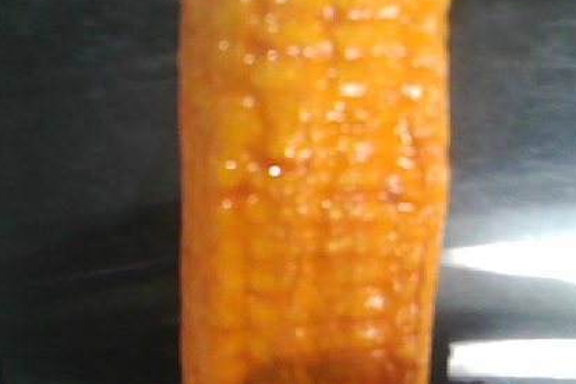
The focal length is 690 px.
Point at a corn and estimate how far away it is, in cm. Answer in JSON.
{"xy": [314, 38], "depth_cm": 8.5}
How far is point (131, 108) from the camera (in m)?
0.127
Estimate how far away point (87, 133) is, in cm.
12.8
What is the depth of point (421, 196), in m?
0.091
